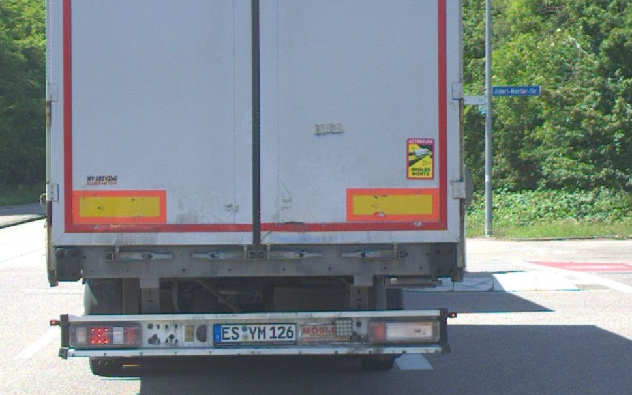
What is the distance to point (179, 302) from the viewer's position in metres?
15.6

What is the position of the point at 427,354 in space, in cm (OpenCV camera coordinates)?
(67, 94, 1346)

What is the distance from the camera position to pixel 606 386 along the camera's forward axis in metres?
15.3

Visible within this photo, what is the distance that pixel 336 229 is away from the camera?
1310cm

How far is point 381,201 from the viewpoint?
43.0 ft

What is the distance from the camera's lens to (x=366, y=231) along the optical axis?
13.1 metres

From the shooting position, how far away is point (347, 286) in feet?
47.4

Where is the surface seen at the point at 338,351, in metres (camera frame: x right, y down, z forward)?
(0.14, 0.92, 13.44)

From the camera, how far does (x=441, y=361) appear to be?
13.5 metres

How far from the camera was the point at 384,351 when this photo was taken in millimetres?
13441

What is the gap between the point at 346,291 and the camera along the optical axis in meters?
15.0

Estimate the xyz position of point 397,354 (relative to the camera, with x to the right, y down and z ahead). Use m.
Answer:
(0.49, 0.94, 13.44)
